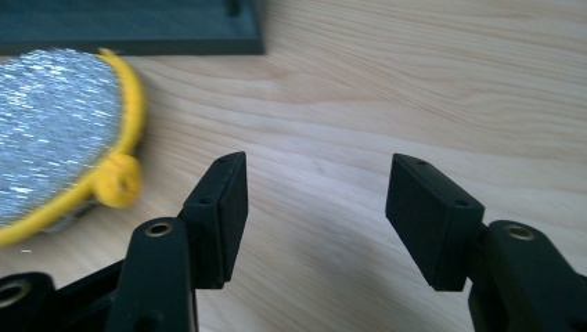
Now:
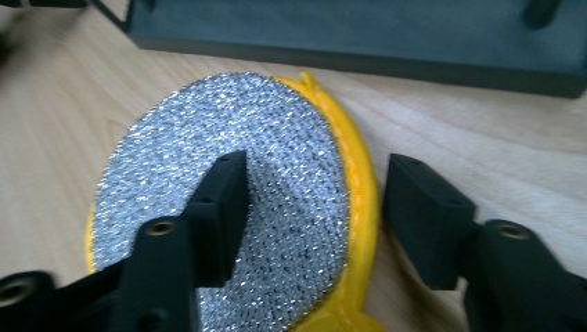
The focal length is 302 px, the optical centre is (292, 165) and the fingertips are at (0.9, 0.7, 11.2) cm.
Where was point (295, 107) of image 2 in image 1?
[94, 66]
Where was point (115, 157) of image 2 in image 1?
out of view
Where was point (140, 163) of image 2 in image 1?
out of view
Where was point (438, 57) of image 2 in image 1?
[190, 36]
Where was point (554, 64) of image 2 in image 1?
[245, 34]
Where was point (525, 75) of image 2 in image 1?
[235, 42]
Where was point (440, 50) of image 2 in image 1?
[191, 32]
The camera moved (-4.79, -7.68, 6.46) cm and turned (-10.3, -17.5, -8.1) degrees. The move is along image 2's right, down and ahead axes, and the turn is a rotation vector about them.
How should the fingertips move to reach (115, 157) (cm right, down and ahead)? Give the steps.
Same point in image 1: out of view, so can't triangulate
Depth by eye ≈ 14.0 cm
Right of the camera = (x - centre x) * depth / focal length = (115 - 292) * 14.0 / 302 = -8.2 cm
Down from the camera = (y - centre y) * depth / focal length = (157 - 165) * 14.0 / 302 = -0.4 cm
Offset = (right, down, depth) - fingertips = (-8.2, -0.4, 14.0) - (0.9, 0.7, 11.2) = (-9.1, -1.1, 2.8) cm
Between the fingers? no
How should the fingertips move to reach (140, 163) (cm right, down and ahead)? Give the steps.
Same point in image 1: out of view, so can't triangulate
Depth by eye ≈ 13.5 cm
Right of the camera = (x - centre x) * depth / focal length = (140 - 292) * 13.5 / 302 = -6.8 cm
Down from the camera = (y - centre y) * depth / focal length = (163 - 165) * 13.5 / 302 = -0.1 cm
Offset = (right, down, depth) - fingertips = (-6.8, -0.1, 13.5) - (0.9, 0.7, 11.2) = (-7.7, -0.8, 2.3) cm
Between the fingers? no
